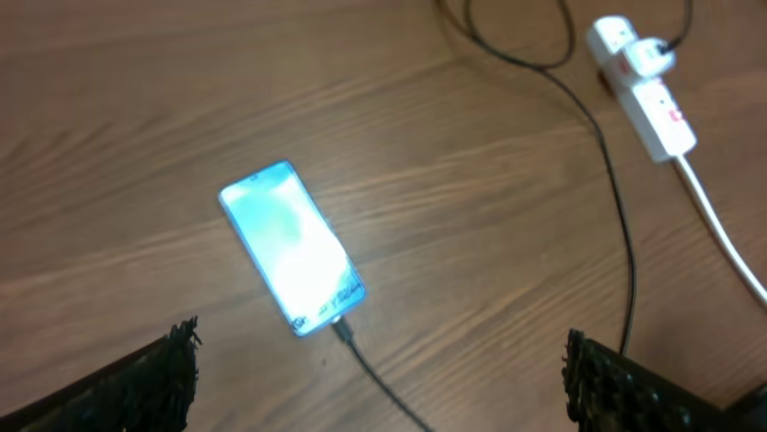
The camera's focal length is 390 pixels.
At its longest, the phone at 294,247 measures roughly 16 cm.
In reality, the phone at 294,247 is 8 cm wide.
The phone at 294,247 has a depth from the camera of 36 cm.
